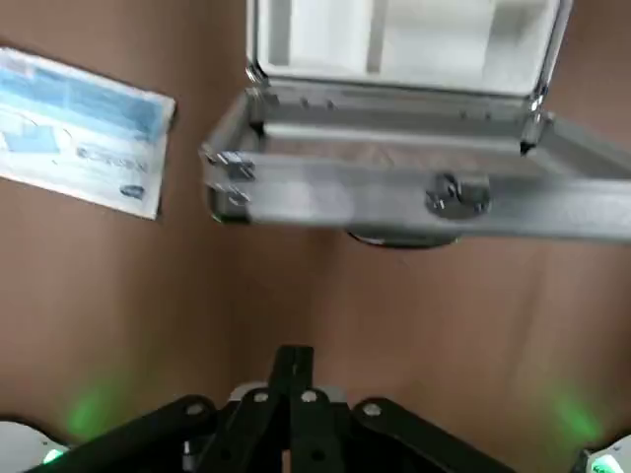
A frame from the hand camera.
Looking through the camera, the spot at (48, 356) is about 22 inches away.
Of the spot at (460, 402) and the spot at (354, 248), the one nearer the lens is the spot at (354, 248).
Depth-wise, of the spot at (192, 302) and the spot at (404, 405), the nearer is the spot at (192, 302).
